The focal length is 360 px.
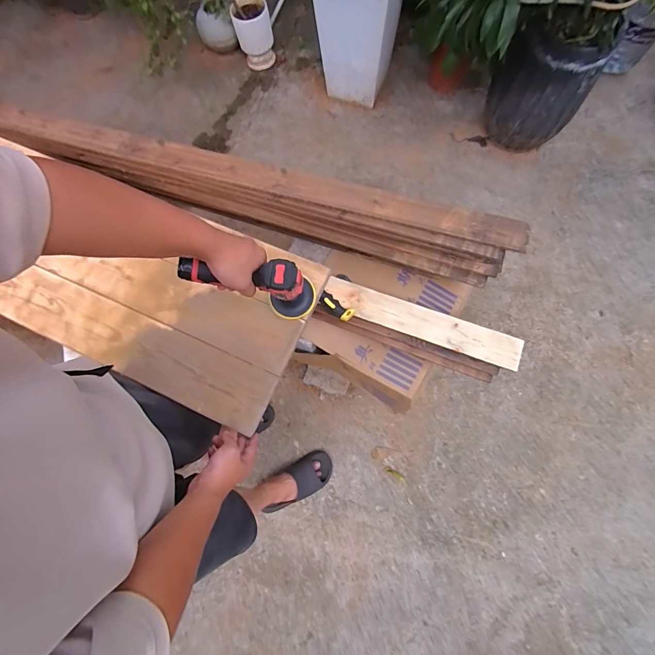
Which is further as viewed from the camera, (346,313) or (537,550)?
(537,550)

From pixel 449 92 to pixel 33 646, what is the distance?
7.310 ft

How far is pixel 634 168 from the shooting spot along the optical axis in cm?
166.6

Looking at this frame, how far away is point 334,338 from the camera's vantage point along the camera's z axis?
0.942 m

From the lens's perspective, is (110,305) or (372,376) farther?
(372,376)

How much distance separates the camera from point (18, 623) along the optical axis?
223 millimetres

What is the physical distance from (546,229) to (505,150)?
0.421 m

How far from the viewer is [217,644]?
1162 mm

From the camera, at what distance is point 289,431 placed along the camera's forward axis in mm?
1342

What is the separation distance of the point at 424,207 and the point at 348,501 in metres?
1.001

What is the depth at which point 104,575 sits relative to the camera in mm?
300

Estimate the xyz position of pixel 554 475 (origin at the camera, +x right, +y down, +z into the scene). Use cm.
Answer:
(81.1, 53.1, 130.1)

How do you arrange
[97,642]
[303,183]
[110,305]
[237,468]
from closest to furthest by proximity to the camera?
1. [97,642]
2. [237,468]
3. [110,305]
4. [303,183]

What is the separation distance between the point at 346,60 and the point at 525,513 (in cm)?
195.5

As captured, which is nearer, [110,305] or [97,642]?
[97,642]

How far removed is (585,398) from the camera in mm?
1376

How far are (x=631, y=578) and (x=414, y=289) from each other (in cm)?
124.0

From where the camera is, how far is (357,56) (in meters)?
1.569

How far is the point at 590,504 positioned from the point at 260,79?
7.756ft

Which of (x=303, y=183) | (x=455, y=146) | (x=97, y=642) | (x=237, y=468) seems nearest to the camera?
(x=97, y=642)

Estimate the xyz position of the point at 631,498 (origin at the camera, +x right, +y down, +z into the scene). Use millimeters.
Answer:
(1072, 605, 1282)

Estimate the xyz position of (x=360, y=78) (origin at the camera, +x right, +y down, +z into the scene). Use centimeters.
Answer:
(15.1, -113.5, 165.4)

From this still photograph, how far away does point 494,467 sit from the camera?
1.301 meters
